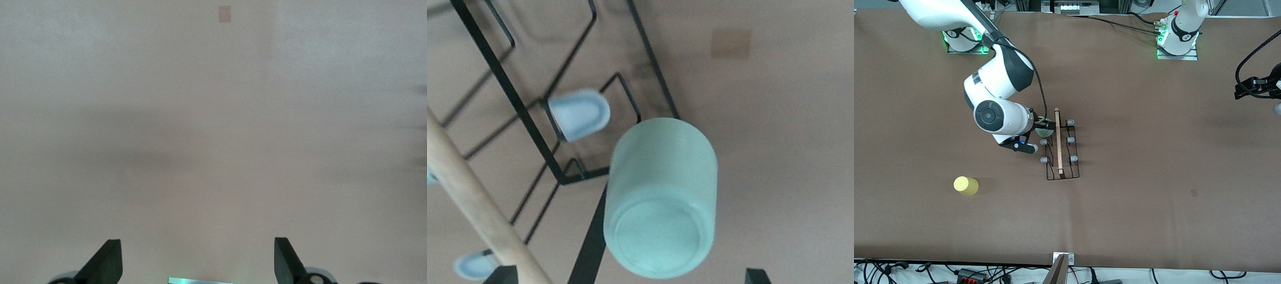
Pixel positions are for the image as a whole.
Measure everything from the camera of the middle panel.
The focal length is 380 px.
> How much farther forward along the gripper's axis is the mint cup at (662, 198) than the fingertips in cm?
3
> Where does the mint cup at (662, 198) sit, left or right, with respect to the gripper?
right
